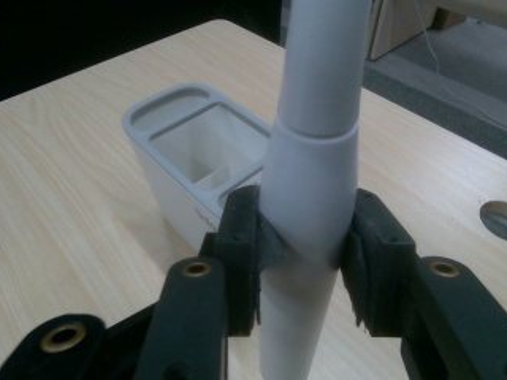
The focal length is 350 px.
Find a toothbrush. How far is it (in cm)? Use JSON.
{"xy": [314, 173], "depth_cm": 7.8}
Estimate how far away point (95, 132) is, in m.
0.410
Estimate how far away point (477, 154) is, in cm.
38.5
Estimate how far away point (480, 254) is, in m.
0.305
